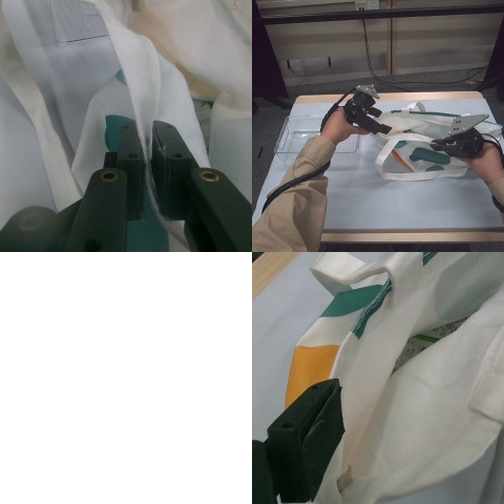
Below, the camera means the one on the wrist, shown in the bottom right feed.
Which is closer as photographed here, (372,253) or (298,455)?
(298,455)

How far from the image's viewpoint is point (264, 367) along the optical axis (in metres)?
0.284

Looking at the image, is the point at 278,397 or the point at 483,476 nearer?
the point at 483,476

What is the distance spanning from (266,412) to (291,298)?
154 mm

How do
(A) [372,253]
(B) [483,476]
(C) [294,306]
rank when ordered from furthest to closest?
(A) [372,253] → (C) [294,306] → (B) [483,476]

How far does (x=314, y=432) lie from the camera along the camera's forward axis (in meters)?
0.075

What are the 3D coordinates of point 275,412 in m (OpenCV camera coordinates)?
(-0.100, 0.034, 0.260)

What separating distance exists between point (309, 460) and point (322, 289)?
0.303 metres

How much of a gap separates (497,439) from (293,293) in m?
0.300

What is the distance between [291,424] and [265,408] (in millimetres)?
211

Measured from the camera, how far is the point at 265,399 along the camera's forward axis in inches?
10.52

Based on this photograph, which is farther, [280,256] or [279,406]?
[280,256]

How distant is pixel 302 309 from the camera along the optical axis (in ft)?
1.055

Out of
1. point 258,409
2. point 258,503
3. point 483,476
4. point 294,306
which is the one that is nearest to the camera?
point 258,503

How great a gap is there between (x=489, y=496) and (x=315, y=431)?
0.204 meters

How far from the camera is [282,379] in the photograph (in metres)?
0.277

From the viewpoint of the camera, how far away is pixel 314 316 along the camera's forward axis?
31.5cm

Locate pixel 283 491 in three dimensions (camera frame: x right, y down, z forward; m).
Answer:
(-0.026, 0.032, 0.072)

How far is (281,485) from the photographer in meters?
0.072

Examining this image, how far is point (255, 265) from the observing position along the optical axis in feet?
1.244

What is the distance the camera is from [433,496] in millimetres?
218

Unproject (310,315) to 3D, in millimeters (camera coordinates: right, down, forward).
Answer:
(-81, -77, 317)
